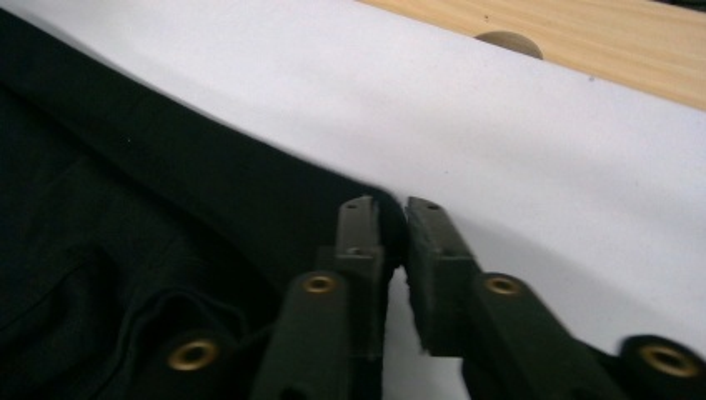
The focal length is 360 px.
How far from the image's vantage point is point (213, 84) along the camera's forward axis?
0.727 ft

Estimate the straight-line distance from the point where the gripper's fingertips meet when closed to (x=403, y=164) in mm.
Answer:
74

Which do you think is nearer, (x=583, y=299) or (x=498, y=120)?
(x=583, y=299)

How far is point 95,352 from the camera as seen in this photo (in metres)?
0.14

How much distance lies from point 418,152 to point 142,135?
15.2 centimetres

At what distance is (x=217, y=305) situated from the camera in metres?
0.13

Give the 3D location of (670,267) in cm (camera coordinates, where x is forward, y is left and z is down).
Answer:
(14.4, -12.7, 2.7)

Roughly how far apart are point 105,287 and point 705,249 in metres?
0.25

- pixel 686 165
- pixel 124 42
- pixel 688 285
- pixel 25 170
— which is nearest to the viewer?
pixel 688 285

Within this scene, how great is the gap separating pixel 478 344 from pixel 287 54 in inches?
8.22

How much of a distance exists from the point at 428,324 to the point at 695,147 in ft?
0.57

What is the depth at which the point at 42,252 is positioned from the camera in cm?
17.4

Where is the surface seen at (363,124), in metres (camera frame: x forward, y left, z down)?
(0.194, -0.006, -0.040)

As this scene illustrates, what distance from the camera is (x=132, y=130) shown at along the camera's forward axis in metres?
0.20

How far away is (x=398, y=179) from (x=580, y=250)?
0.08 metres

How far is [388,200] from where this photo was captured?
0.17 m

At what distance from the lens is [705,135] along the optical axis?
16.6 centimetres

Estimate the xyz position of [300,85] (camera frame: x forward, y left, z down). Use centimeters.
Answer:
(21.2, 3.0, -6.7)

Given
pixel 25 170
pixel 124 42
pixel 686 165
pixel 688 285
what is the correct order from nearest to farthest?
1. pixel 688 285
2. pixel 686 165
3. pixel 25 170
4. pixel 124 42

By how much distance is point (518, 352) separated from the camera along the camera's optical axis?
51 millimetres

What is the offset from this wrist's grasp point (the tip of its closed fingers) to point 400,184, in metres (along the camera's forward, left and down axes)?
(0.064, -0.014, -0.014)

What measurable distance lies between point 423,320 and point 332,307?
0.082 feet

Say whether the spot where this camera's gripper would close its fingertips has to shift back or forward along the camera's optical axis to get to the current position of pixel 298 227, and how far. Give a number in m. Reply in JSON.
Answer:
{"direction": "forward", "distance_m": 0.055}

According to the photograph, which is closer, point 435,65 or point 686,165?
point 686,165

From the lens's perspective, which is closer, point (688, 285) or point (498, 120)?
point (688, 285)

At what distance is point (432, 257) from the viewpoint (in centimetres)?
7.5

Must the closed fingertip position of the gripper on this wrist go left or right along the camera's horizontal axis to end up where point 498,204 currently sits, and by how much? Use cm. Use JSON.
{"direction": "right", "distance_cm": 5.8}
